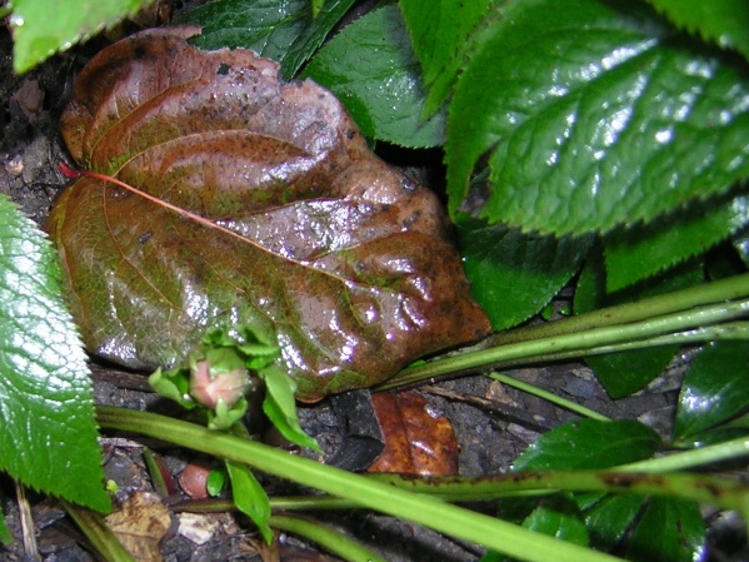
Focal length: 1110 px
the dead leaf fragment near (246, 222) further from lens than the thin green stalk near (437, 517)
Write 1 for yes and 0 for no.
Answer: 1
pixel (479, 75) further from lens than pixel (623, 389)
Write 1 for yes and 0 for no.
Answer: 0
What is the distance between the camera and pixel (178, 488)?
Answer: 12.6 in.
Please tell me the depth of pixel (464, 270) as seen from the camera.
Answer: 12.6 in.
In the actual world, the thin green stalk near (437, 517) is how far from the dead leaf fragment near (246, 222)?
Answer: 4.4 in.
